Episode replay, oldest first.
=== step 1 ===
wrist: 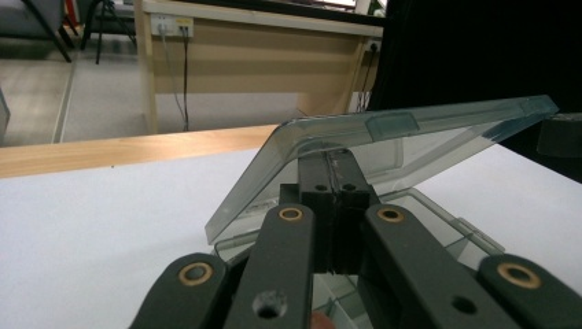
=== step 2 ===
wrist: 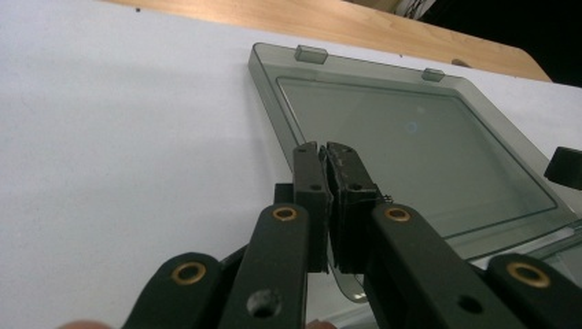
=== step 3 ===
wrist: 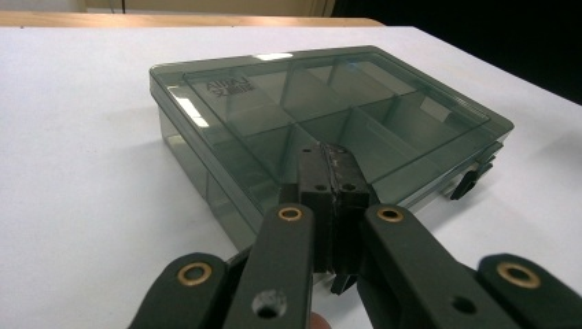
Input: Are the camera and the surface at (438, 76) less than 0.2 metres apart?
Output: No
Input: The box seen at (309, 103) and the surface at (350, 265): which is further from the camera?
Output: The box seen at (309, 103)
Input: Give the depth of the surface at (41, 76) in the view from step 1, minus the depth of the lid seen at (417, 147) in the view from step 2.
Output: 2.13 metres
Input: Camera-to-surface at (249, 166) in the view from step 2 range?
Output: ~0.14 metres
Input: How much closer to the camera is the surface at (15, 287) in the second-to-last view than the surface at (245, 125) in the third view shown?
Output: 0.06 metres
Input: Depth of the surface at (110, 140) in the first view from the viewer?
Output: ~0.39 metres
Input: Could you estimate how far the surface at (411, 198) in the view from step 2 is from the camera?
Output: ~0.17 metres
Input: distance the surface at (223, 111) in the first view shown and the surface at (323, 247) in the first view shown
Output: ~2.19 metres
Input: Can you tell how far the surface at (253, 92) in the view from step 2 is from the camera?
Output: ~0.16 metres
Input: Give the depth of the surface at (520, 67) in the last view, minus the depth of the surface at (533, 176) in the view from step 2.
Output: 0.62 metres
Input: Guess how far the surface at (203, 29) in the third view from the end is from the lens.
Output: ~1.37 metres
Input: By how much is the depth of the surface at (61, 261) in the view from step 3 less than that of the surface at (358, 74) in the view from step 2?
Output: 0.10 metres
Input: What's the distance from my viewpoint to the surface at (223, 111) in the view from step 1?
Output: ~2.17 metres
